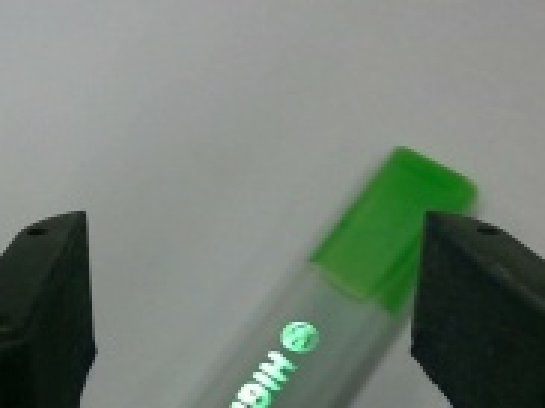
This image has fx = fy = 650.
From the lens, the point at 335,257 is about 15.7 centimetres away.
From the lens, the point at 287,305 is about 15.3 centimetres away.
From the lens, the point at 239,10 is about 22.1 centimetres away.
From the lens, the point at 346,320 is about 15.1 centimetres away.
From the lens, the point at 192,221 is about 18.4 centimetres away.
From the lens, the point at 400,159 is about 16.8 centimetres away.
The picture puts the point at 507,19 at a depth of 20.3 centimetres.
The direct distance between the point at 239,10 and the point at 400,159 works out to 8.8 centimetres.
